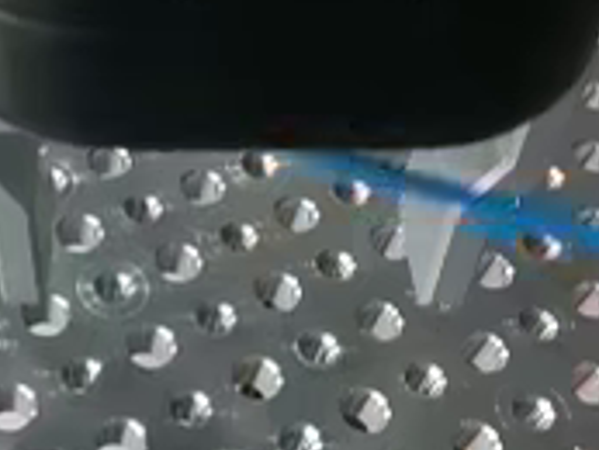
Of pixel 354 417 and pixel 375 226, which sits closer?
pixel 354 417

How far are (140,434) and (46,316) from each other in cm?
2.9

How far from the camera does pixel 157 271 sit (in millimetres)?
200

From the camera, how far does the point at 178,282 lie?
200 millimetres

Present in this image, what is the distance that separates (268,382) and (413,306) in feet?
0.11

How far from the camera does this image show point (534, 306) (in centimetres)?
21.6

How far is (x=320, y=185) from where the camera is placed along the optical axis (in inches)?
8.78

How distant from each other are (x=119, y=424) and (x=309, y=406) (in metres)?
0.03

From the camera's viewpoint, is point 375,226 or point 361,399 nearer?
point 361,399

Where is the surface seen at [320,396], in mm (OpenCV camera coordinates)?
(4, 31, 192)

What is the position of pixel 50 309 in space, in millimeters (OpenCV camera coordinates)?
(-46, 16, 191)

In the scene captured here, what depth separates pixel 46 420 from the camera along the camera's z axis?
0.18 meters

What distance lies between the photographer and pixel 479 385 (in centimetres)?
20.1

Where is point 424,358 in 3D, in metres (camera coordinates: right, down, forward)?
(0.023, 0.025, 0.202)

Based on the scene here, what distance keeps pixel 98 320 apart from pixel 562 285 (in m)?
0.09

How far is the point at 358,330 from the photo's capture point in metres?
0.20

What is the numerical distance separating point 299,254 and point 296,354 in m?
0.02

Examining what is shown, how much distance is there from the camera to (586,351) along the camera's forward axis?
0.21m

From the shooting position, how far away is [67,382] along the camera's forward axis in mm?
182

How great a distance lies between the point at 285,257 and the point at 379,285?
0.02 meters
